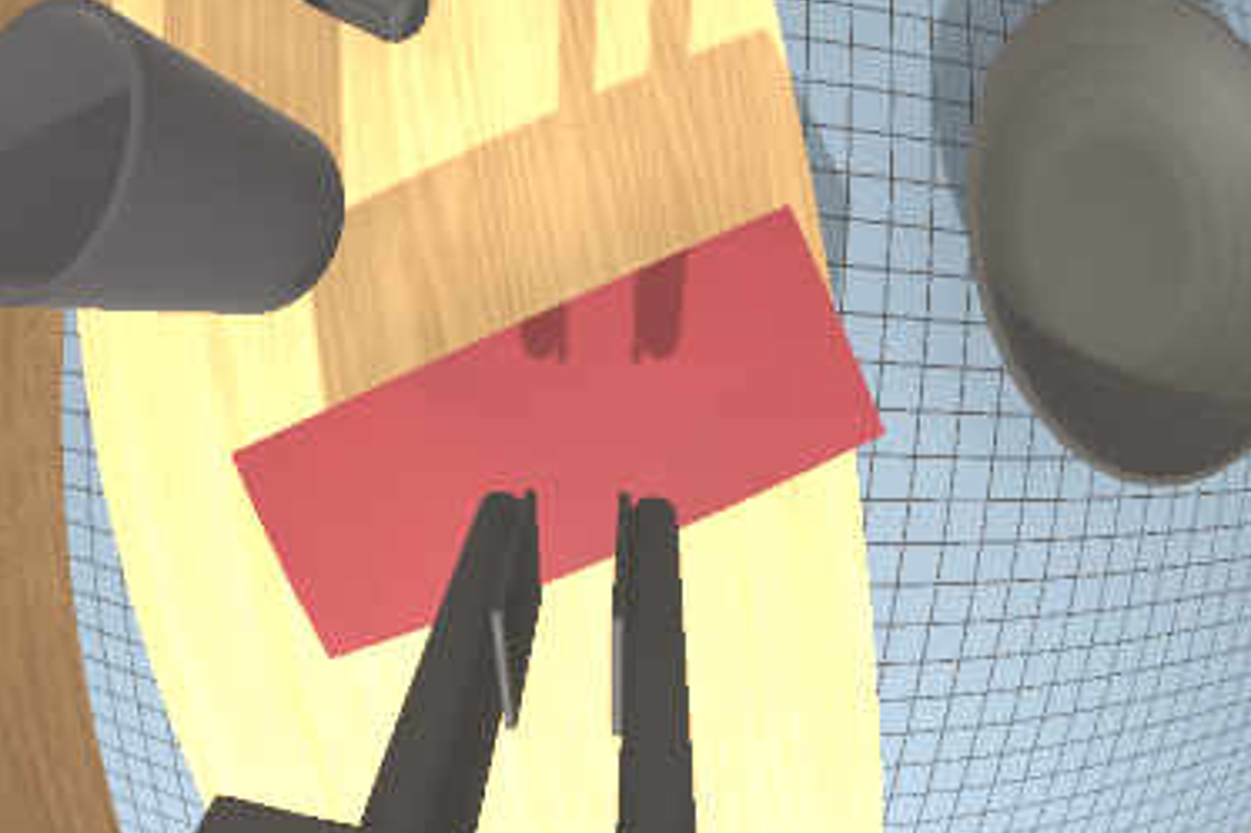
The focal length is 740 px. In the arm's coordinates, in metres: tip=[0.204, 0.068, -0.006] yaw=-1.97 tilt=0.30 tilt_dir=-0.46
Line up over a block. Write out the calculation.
Block: at (566, 419)
Going straight down, the gripper lands at: (591, 493)
Gap right in the image ≈ -0.006 m
Gap up in the image ≈ 0.016 m
Image right, in the arm's axes = (cos(yaw), sin(yaw)) = (cos(-1.97), sin(-1.97)) = (-0.389, -0.921)
Image up, in the arm's axes = (-sin(yaw), cos(yaw)) = (0.921, -0.389)
Move = gap right × image right + gap up × image up = -0.006 × (-0.389, -0.921) + 0.016 × (0.921, -0.389) = (0.017, -0.001) m
New position = tip + move = (0.204, 0.068) + (0.017, -0.001) = (0.221, 0.067) m
Distance to move = √(0.017² + (-0.001)²) = 0.017 m
Lined up before the move (within 0.02 m)? 0.017 < 0.02, so yes
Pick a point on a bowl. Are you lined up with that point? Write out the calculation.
Bowl: at (1145, 232)
Going straight down, the gripper lands at: (591, 493)
Gap right in the image ≈ 0.195 m
Gap up in the image ≈ 0.075 m
Image right, in the arm's axes = (cos(yaw), sin(yaw)) = (cos(-1.97), sin(-1.97)) = (-0.389, -0.921)
Image up, in the arm's axes = (-sin(yaw), cos(yaw)) = (0.921, -0.389)
Move = gap right × image right + gap up × image up = 0.195 × (-0.389, -0.921) + 0.075 × (0.921, -0.389) = (-0.007, -0.209) m
New position = tip + move = (0.204, 0.068) + (-0.007, -0.209) = (0.197, -0.141) m
Distance to move = √((-0.007)² + (-0.209)²) = 0.209 m
Lined up (within 0.02 m)? 0.209 ≥ 0.02, so no
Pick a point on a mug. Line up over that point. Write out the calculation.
Mug: at (178, 192)
Going straight down, the gripper lands at: (591, 493)
Gap right in the image ≈ -0.086 m
Gap up in the image ≈ 0.062 m
Image right, in the arm's axes = (cos(yaw), sin(yaw)) = (cos(-1.97), sin(-1.97)) = (-0.389, -0.921)
Image up, in the arm's axes = (-sin(yaw), cos(yaw)) = (0.921, -0.389)
Move = gap right × image right + gap up × image up = -0.086 × (-0.389, -0.921) + 0.062 × (0.921, -0.389) = (0.091, 0.055) m
New position = tip + move = (0.204, 0.068) + (0.091, 0.055) = (0.295, 0.123) m
Distance to move = √(0.091² + 0.055²) = 0.106 m
Lined up before the move (within 0.02 m)? 0.106 ≥ 0.02, so no
